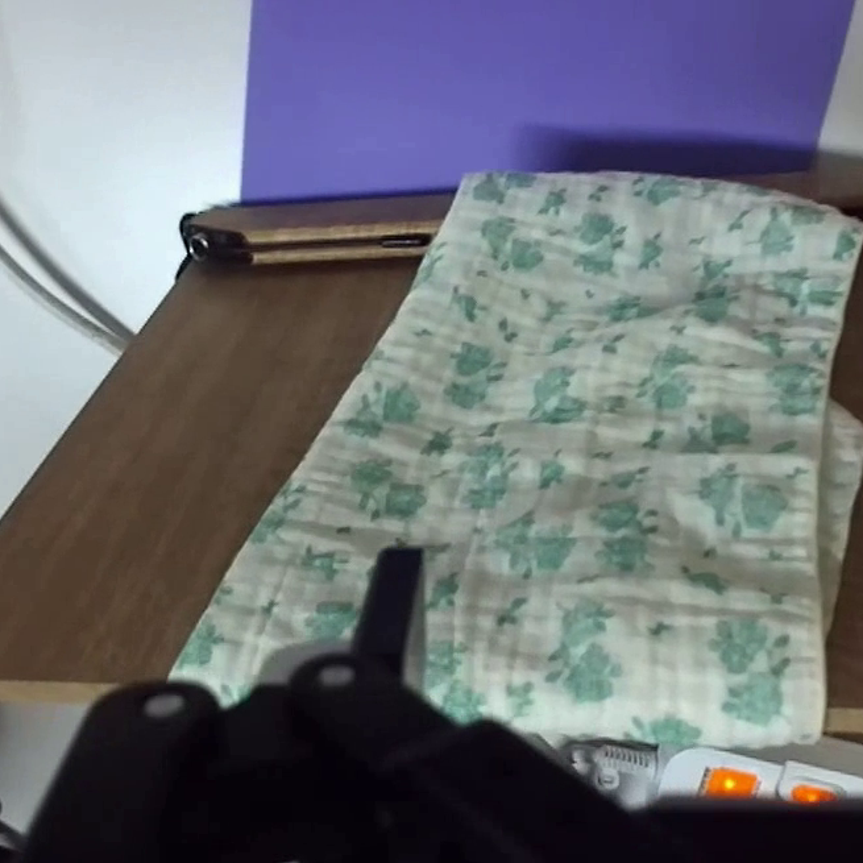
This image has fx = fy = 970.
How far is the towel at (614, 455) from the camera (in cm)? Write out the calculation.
True size ~ 16.2 cm
Opposite edges: (324, 425), (858, 481)
Size in pixels = sqrt((858 - 324)**2 + (481 - 425)**2) = 537 px
Depth = focal length * true size / size in pixels = 970 * 16.2 / 537 = 29.3 cm
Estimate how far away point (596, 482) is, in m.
0.287
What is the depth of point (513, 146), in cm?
44.4
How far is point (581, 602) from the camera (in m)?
0.252
